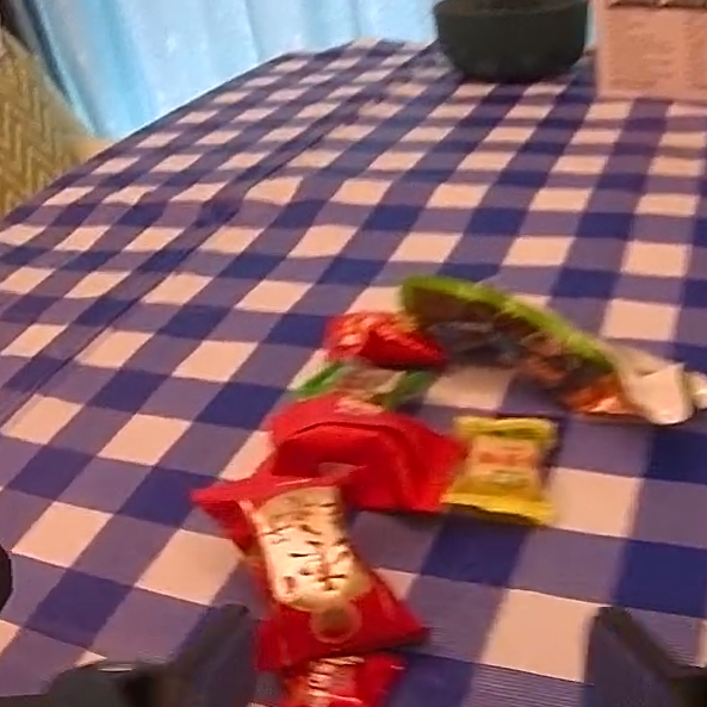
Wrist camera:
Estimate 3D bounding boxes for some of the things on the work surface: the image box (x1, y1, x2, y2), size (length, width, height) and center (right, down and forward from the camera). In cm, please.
1. red candy packet: [192, 469, 428, 672], [5.4, 4.0, 3.3], [-1.2, 5.9, 23.3] cm

